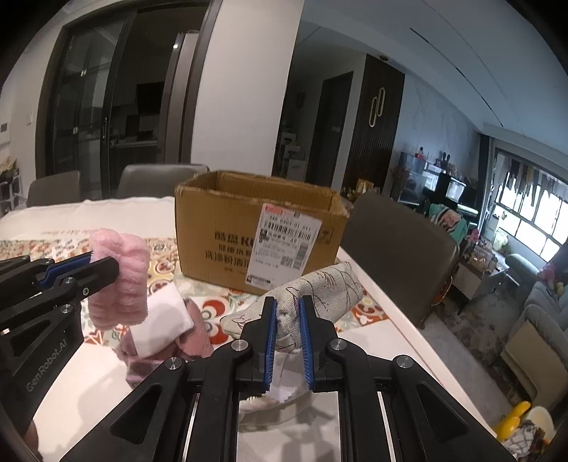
Need depth of the open cardboard box at (251, 229) from the camera. Answer in m.
Somewhere near 0.27 m.
Need depth of the white sheet at (160, 327) from the camera. Answer in m.
Somewhere near 0.21 m.
Need depth of the beige printed cloth pouch at (320, 295) from the camera. Answer in m.
Somewhere near 0.14 m.
Need depth of the surface at (132, 197) from the camera. Answer in m.
Somewhere near 0.60 m.
Need depth of the surface at (293, 170) from the camera. Answer in m.
Somewhere near 3.56 m.
Need depth of the surface at (430, 117) from the camera. Answer in m.
Somewhere near 2.39 m.
